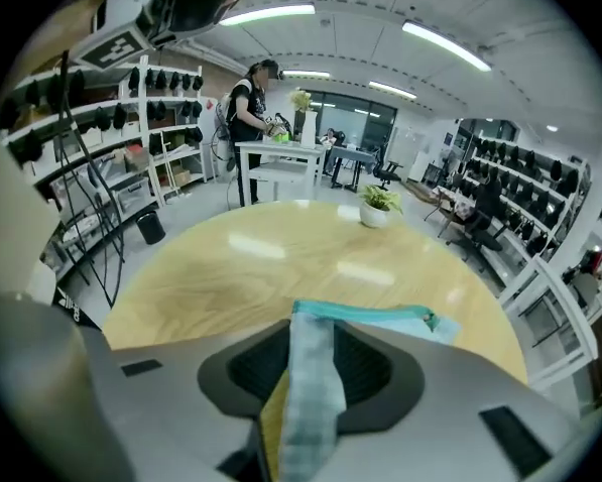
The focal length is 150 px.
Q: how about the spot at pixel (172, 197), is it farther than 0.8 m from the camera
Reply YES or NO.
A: YES.
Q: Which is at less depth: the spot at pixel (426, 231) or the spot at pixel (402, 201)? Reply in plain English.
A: That's the spot at pixel (426, 231).
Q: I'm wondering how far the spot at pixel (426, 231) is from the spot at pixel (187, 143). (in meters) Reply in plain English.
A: It's about 3.9 m.
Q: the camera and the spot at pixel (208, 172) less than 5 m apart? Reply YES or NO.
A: YES.
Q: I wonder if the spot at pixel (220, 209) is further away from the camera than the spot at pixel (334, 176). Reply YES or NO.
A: NO.
